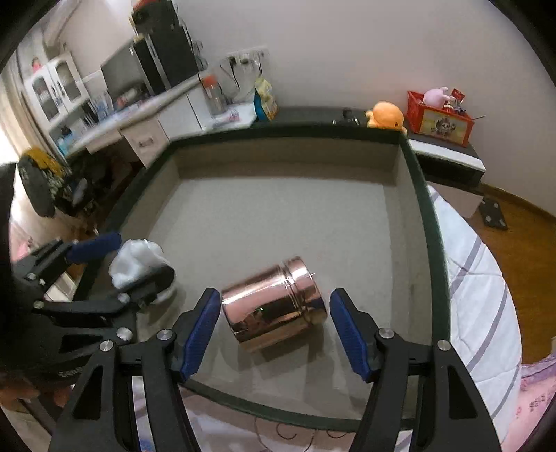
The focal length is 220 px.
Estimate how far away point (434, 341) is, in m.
0.074
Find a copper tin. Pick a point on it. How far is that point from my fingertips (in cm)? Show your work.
Where the fingertips would meet: at (275, 297), depth ≈ 12.9 cm
Copper tin: at (274, 307), depth ≈ 10.6 cm
Forward = object depth - fingertip depth = 10.6 - 12.9 = -2.3 cm
Right of the fingertips ≈ -0.1 cm
Down from the fingertips ≈ -0.1 cm
Straight-line distance = √(forward² + right² + down²) = √((-2.3)² + (-0.1)² + (-0.1)²) = 2.3 cm
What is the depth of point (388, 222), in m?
0.171
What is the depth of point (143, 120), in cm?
74.3
